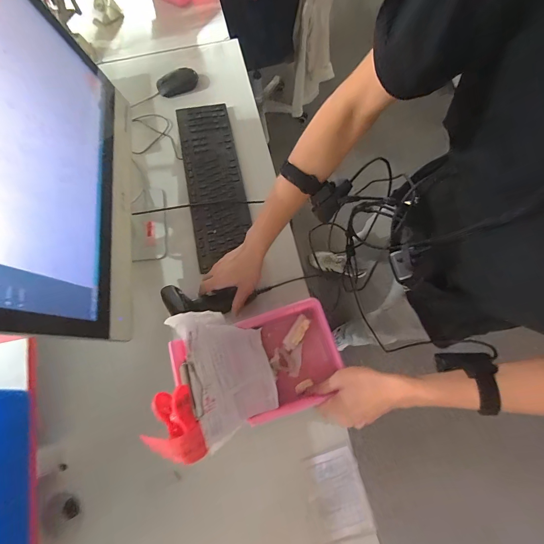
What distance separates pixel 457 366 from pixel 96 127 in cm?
73.6

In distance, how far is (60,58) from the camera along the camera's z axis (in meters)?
0.508

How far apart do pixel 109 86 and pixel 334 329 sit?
1182 mm

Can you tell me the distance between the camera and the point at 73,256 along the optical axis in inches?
16.64

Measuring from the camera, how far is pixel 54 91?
493 mm

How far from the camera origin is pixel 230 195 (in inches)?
25.96

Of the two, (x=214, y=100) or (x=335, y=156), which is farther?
(x=214, y=100)

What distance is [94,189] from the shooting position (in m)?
0.494

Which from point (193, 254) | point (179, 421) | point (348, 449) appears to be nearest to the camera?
point (179, 421)

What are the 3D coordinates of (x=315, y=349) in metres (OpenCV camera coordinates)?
(0.083, 0.147, 0.556)

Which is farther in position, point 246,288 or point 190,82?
point 190,82

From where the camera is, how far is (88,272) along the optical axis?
0.443 m

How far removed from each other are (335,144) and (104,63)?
795 millimetres

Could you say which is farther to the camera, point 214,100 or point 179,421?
point 214,100

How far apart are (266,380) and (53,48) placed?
0.666 metres

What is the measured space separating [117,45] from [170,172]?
47.0 cm

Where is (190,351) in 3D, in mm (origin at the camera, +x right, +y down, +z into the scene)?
(-102, 100, 368)

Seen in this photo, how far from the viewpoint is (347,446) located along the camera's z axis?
499mm

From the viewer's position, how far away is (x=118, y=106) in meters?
0.628

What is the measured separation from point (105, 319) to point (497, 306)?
1.870 ft

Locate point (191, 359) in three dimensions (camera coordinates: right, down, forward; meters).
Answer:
(-0.101, 0.109, 0.364)

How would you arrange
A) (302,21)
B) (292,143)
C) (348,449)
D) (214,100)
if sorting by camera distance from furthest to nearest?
(292,143) > (302,21) > (214,100) > (348,449)

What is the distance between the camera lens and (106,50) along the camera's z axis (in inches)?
33.17
